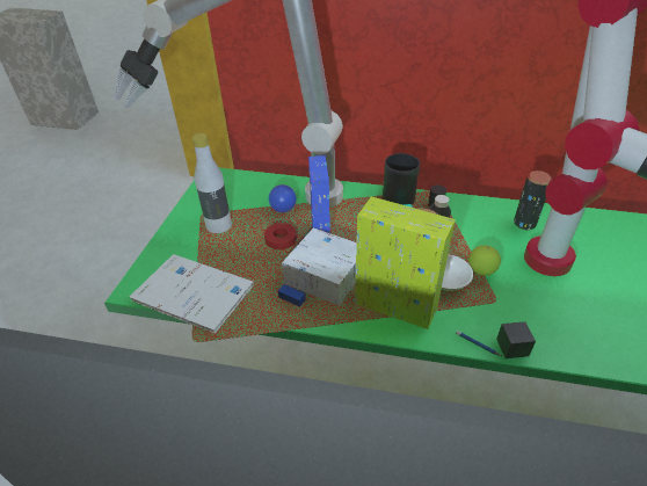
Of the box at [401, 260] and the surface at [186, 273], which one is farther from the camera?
The surface at [186, 273]

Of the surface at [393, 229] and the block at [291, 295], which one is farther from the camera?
The block at [291, 295]

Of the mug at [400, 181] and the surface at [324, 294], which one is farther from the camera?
The mug at [400, 181]

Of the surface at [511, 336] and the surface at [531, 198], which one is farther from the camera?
The surface at [531, 198]

